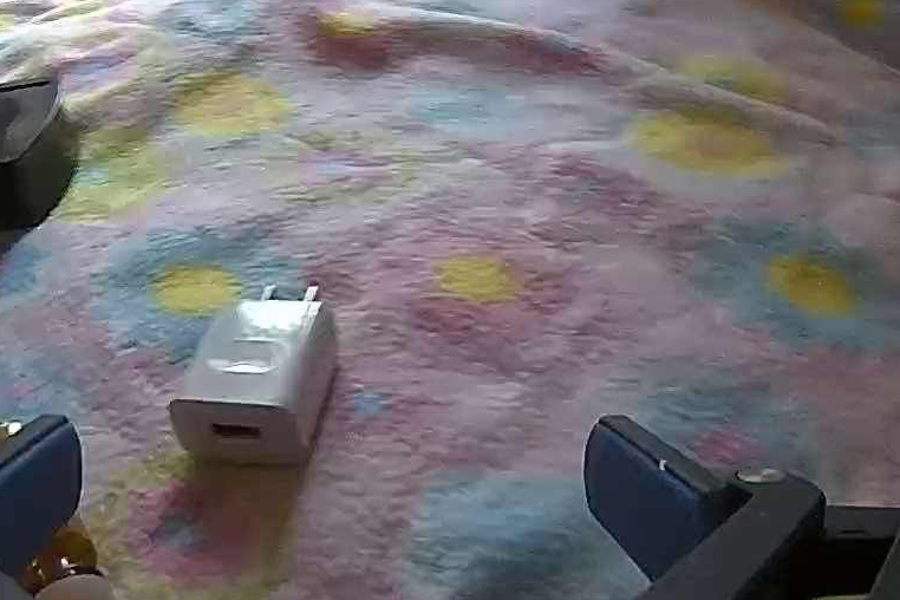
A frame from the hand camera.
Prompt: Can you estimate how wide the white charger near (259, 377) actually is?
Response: About 4 cm.

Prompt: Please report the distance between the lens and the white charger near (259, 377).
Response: Close to 21 cm.

